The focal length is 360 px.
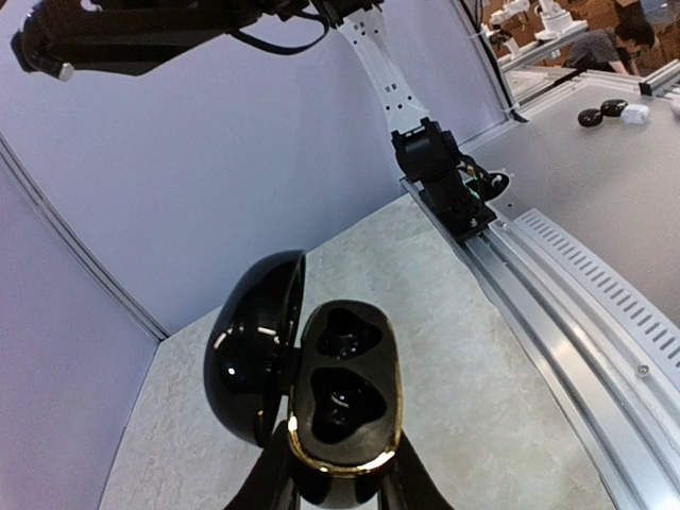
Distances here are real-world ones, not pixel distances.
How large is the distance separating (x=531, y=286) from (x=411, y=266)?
19.0 cm

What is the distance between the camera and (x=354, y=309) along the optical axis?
0.300ft

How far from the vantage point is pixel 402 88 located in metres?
0.457

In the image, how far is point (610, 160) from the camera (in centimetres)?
41.2

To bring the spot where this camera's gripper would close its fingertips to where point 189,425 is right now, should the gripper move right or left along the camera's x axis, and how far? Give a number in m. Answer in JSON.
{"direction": "left", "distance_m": 0.234}

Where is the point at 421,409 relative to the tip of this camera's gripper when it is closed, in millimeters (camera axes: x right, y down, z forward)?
(81, 101, 228)

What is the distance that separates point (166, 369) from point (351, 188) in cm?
55.9

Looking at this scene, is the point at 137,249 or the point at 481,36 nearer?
the point at 481,36

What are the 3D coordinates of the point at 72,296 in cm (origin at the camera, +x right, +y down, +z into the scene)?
(-61.4, 10.9, 68.3)

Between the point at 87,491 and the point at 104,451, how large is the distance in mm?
101

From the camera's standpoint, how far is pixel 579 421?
0.715 feet

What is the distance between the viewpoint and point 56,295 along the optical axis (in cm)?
64.1

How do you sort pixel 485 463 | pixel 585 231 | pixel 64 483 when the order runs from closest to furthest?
1. pixel 485 463
2. pixel 585 231
3. pixel 64 483

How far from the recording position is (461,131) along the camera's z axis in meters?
0.716

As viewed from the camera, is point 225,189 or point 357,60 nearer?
point 357,60

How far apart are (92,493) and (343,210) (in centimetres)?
78.2

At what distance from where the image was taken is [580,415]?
22.1 centimetres

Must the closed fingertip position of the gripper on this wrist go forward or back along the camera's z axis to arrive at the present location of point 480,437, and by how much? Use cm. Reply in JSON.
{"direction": "forward", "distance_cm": 17.0}

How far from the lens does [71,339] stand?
62.5 cm

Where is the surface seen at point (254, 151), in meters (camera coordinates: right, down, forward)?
(-0.168, -0.201, 0.706)

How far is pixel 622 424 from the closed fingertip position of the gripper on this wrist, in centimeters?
24.9

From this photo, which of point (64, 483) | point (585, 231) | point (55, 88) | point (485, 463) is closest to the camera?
point (485, 463)

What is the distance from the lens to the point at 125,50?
11.0 centimetres

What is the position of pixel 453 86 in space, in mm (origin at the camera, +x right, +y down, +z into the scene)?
(239, -337, 669)

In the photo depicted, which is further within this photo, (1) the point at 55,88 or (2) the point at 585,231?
(1) the point at 55,88

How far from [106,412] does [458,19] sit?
1.091m
